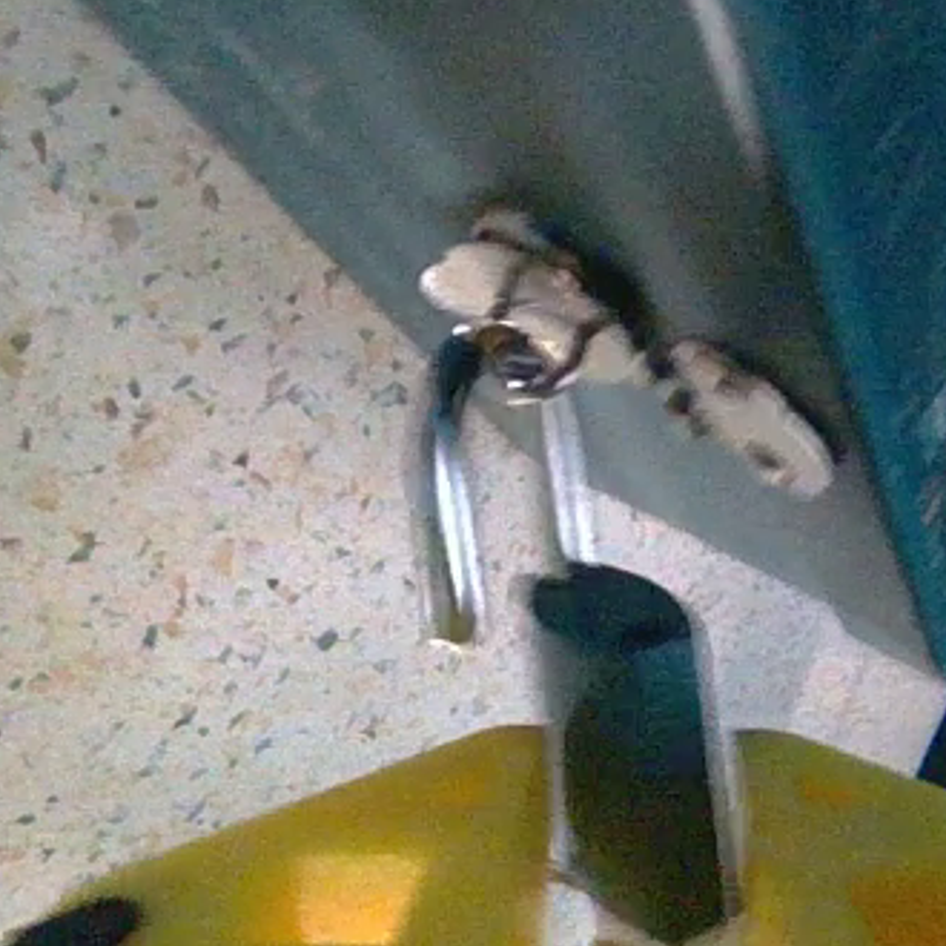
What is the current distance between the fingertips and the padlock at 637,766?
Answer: 0.6 inches.
